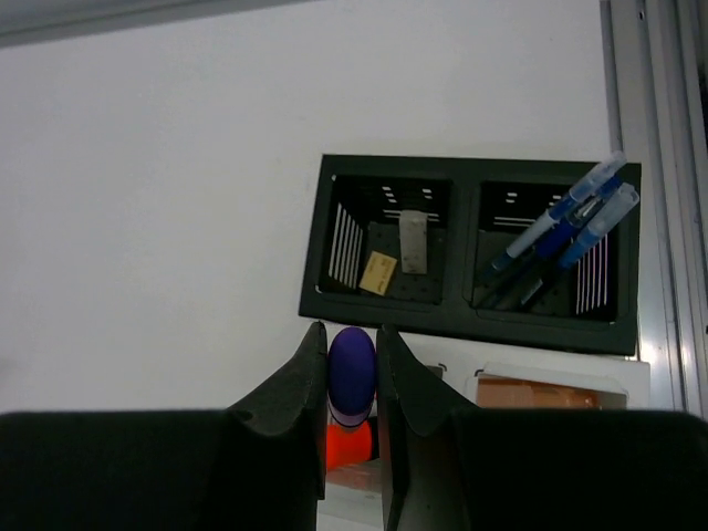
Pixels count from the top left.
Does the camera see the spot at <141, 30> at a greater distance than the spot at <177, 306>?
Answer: yes
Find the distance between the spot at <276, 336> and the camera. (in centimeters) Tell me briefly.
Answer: Around 40.4cm.
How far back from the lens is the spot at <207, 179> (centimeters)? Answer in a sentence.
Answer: I'd say 45.4cm.
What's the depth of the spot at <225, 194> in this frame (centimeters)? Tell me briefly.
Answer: About 44.6cm.
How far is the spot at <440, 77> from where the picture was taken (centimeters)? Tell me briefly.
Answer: About 41.7cm from the camera.
